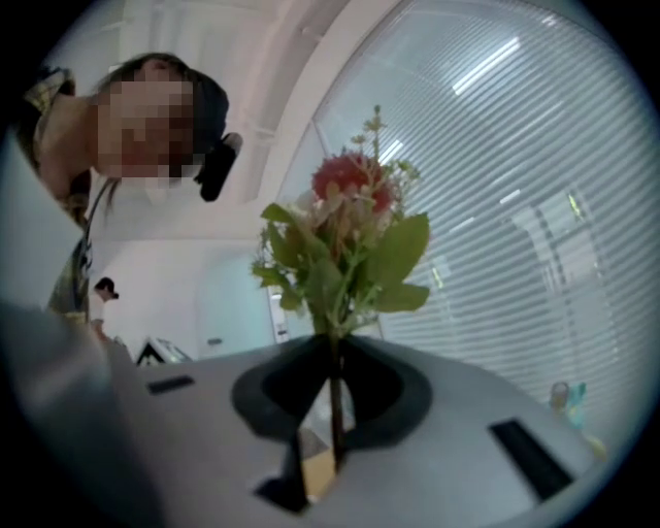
Operator: Give me the range from the camera to the flowers. Measure in cm. Round it. Format: JSON
Robot: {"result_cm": 10}
Operator: Determine whether the spot at pixel (x=203, y=283) is positioned farther from the camera than the spot at pixel (x=369, y=276). Format: JSON
Robot: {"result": true}
Operator: Give the depth of the spot at pixel (x=420, y=265) relative to the camera. Measure in cm. Round it. Format: JSON
Robot: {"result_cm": 39}
